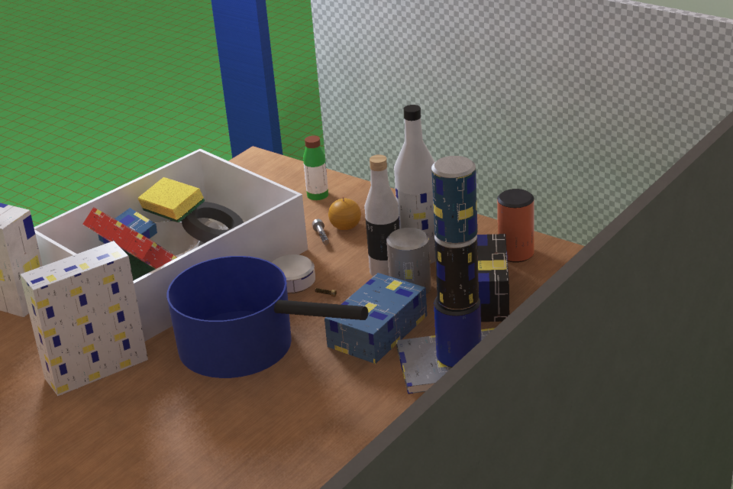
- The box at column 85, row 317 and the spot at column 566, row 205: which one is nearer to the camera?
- the box at column 85, row 317
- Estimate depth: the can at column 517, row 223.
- around 240 centimetres
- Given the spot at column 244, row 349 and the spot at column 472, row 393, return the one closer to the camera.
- the spot at column 472, row 393
